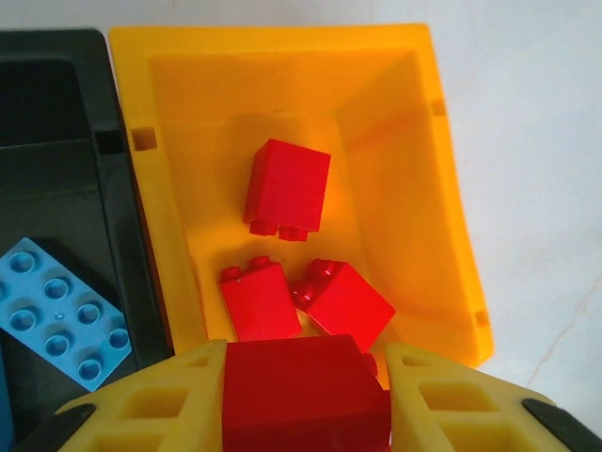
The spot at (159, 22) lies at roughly 189 mm from the camera.
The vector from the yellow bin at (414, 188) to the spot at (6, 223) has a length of 182 mm.
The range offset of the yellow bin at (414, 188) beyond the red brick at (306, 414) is 96 mm.
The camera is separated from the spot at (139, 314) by 111 mm.
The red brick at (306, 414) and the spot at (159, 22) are 198 mm apart.
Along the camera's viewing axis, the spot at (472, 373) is 73 mm out.
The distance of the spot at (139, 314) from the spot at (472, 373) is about 91 mm.
